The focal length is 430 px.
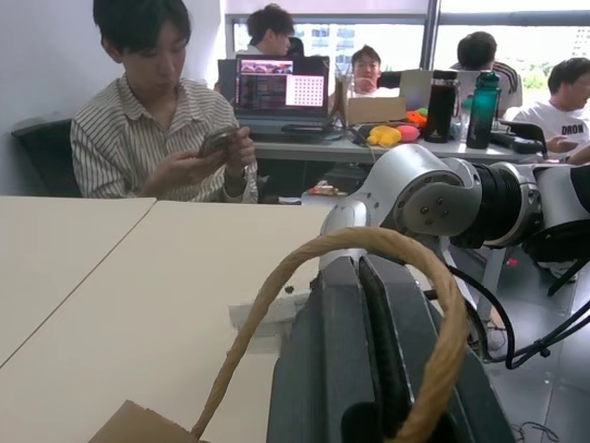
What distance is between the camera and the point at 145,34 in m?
0.870

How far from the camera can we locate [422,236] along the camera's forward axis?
34.6 cm

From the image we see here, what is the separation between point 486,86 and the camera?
105.1 cm

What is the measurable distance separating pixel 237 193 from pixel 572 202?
732mm

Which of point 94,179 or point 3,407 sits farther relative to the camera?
point 94,179

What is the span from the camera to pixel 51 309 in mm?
465

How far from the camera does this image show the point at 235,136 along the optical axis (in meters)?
0.858

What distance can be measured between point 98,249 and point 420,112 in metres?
0.980

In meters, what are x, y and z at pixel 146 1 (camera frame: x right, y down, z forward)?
(-0.290, -0.431, 0.865)

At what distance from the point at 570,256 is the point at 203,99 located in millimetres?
854

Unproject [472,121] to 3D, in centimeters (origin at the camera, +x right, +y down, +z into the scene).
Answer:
(45.7, -25.6, 109.6)

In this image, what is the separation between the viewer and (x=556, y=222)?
0.324 m

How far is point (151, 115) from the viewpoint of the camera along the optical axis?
0.943 meters

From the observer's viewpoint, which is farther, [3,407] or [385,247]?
[3,407]

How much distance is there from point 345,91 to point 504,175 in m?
0.946

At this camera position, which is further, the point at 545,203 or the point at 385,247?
the point at 545,203

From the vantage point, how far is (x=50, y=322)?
0.443m

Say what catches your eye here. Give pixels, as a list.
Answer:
- cord handle (345, 238)
